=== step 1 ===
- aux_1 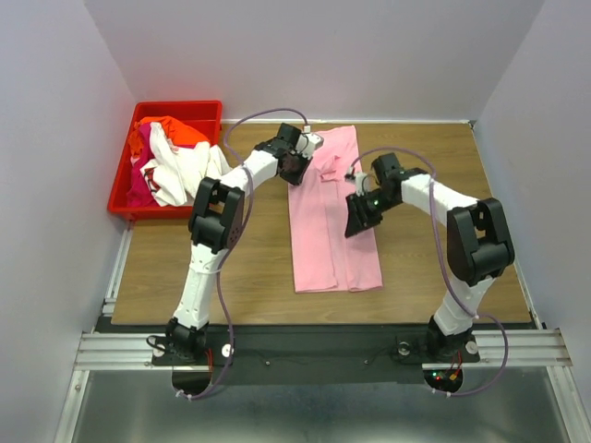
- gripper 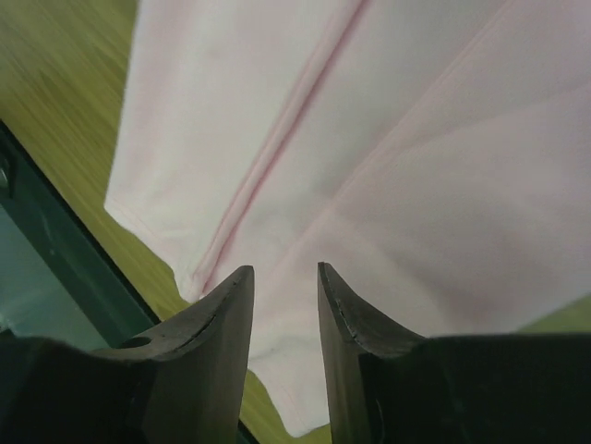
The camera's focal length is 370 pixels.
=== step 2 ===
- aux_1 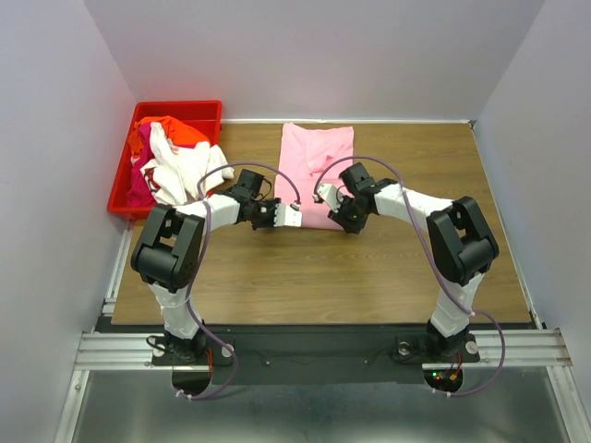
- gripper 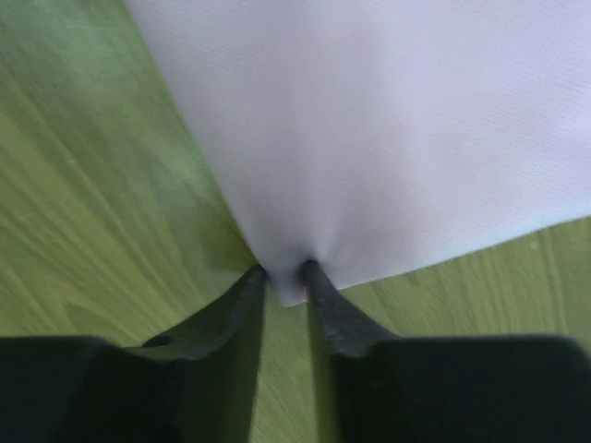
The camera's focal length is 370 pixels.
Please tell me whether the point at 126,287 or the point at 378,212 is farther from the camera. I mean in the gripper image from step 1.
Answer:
point at 126,287
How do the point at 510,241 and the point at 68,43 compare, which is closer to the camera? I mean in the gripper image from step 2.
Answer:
point at 68,43
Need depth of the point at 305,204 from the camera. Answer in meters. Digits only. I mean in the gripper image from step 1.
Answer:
0.194
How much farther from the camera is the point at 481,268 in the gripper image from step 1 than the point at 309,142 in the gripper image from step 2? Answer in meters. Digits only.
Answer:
0.029
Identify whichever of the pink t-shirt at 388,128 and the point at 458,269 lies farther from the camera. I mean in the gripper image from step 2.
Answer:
point at 458,269
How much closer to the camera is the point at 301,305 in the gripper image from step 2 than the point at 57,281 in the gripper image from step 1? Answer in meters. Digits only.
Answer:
0.308
